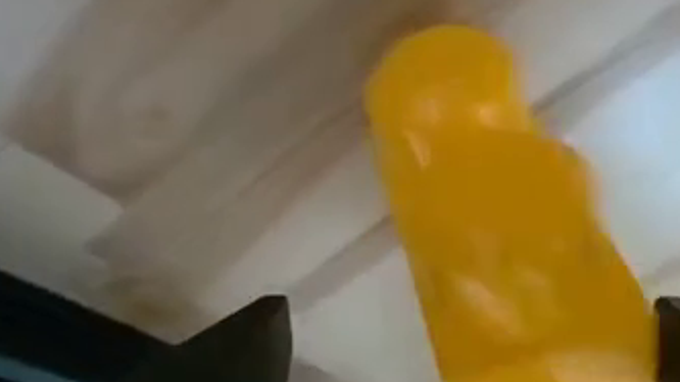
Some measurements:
Prompt: Distance of point (493, 137) from the lens, in cm? A rough figure will do. Format: JSON
Response: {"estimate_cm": 11}

Prompt: Tell me the distance from the viewpoint to point (662, 233). Use cm. A rough figure will do. Format: JSON
Response: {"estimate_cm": 17}

Prompt: Which one is more distant from the lens: point (86, 240) or point (611, 225)? Format: JSON
Response: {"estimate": "point (611, 225)"}

Prompt: distance camera point (556, 39)
Use cm. A rough figure will do. Format: JSON
Response: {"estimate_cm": 13}

Prompt: What's the z-distance of point (45, 33) from the camera, in cm? A rough figure will do. Format: JSON
Response: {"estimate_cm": 11}

Prompt: need distance point (611, 225) to point (464, 364)
Use cm. A rough figure will do. Format: JSON
Response: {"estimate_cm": 9}

Prompt: How long would a straight line from point (45, 33) to point (662, 233) be, in cm? A rough figure will do. Format: JSON
Response: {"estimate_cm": 15}

Prompt: Estimate depth: point (464, 364). Use cm. A rough figure will do. Format: JSON
Response: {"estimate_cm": 10}

